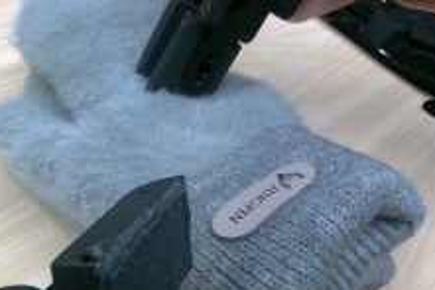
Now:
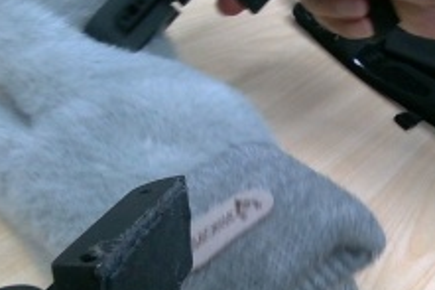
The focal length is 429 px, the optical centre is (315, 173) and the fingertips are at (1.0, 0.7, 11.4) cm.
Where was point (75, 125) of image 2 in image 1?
[120, 114]
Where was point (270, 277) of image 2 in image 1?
[319, 240]
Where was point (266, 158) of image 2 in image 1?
[302, 138]
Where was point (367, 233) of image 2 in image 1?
[408, 202]
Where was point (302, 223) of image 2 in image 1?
[346, 189]
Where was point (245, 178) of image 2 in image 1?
[283, 156]
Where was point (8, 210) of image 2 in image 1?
[57, 196]
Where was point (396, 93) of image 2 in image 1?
[423, 81]
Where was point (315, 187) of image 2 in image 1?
[354, 159]
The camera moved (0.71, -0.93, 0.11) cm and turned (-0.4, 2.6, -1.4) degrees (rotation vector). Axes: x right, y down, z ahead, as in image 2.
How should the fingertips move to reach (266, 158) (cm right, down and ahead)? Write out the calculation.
Match in image 1: (302, 138)
Lens distortion: small
Corrected for the turn = (302, 138) rotated by (0.4, -2.6, 1.4) degrees = (283, 134)
Disparity in y = 134 - 158 = -24 px
Pixels from centre = 134 - 173 = -39 px
Depth = (focal length * move down - pixels from centre * move ahead) / disparity = (429 * (-0.93) - (-39) * 0.11) / (-24) = (-398.97 - (-4.29)) / (-24) = -394.68 / (-24) = 16.4 cm
Right of the camera = (x - centre x) * depth / focal length = (266 - 315) * 16.4 / 429 = -1.9 cm
Down from the camera = (y - centre y) * depth / focal length = (158 - 173) * 16.4 / 429 = -0.6 cm
Offset = (right, down, depth) - fingertips = (-1.9, -0.6, 16.4) - (1.0, 0.7, 11.4) = (-2.9, -1.3, 5.0) cm
Would the fingertips close on that exact spot? no
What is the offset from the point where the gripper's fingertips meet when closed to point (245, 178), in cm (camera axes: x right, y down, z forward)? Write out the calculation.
Match in image 1: (283, 156)
Lens distortion: small
Corrected for the turn = (283, 156) rotated by (0.4, -2.6, 1.4) degrees = (264, 152)
Disparity in y = 152 - 178 = -26 px
Pixels from centre = 152 - 173 = -21 px
Depth = (focal length * move down - pixels from centre * move ahead) / disparity = (429 * (-0.93) - (-21) * 0.11) / (-26) = (-398.97 - (-2.31)) / (-26) = -396.66 / (-26) = 15.3 cm
Right of the camera = (x - centre x) * depth / focal length = (245 - 315) * 15.3 / 429 = -2.5 cm
Down from the camera = (y - centre y) * depth / focal length = (178 - 173) * 15.3 / 429 = 0.2 cm
Offset = (right, down, depth) - fingertips = (-2.5, 0.2, 15.3) - (1.0, 0.7, 11.4) = (-3.5, -0.5, 3.9) cm
Would the fingertips close on that exact spot? no
